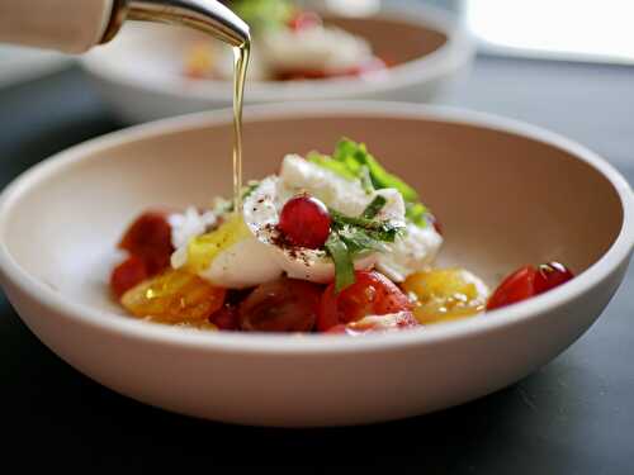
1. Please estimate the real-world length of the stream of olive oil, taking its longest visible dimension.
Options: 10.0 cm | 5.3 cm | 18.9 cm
5.3 cm
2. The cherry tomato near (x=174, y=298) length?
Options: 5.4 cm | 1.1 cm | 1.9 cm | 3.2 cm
3.2 cm
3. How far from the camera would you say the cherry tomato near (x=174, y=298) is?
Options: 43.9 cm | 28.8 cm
43.9 cm
